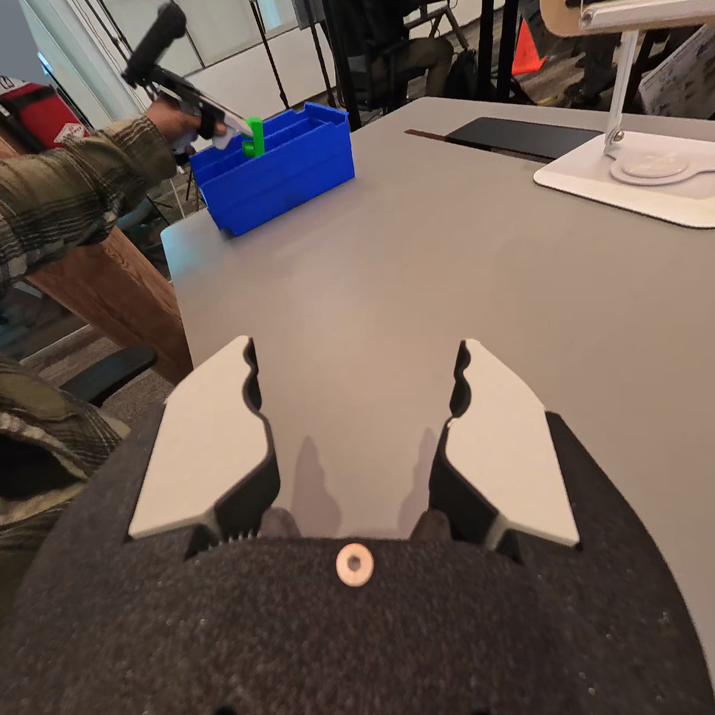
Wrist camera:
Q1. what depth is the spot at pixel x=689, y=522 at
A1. The depth is 0.177 meters.

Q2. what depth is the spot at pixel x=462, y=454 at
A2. The depth is 0.073 meters.

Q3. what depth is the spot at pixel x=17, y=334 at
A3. The depth is 2.250 meters.

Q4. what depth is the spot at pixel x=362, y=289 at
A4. The depth is 0.383 meters.

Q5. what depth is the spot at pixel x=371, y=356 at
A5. The depth is 0.314 meters.

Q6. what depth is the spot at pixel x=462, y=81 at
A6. The depth is 2.205 meters.

